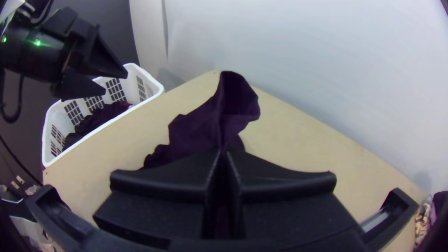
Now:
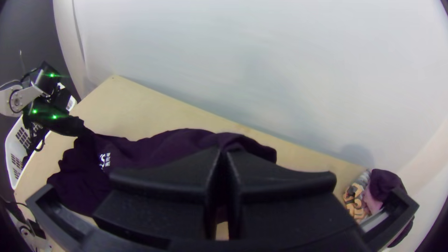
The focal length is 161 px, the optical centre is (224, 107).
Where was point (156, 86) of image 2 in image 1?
[274, 91]
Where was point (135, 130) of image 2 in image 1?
[261, 136]
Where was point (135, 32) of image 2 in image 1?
[263, 29]
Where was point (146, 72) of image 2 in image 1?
[266, 75]
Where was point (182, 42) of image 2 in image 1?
[322, 52]
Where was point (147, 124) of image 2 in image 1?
[275, 131]
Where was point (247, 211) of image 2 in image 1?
on the gripper
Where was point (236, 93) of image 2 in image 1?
[360, 112]
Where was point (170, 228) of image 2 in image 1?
on the gripper
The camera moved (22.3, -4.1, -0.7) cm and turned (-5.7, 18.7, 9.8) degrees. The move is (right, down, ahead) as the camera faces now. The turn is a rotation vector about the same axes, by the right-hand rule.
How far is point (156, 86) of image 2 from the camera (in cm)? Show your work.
In image 1: (274, 91)
Lens distortion: too large to triangulate
Estimated depth ≈ 54.1 cm
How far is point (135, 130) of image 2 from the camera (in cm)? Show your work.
In image 1: (261, 136)
Lens distortion: too large to triangulate
Estimated depth ≈ 39.9 cm
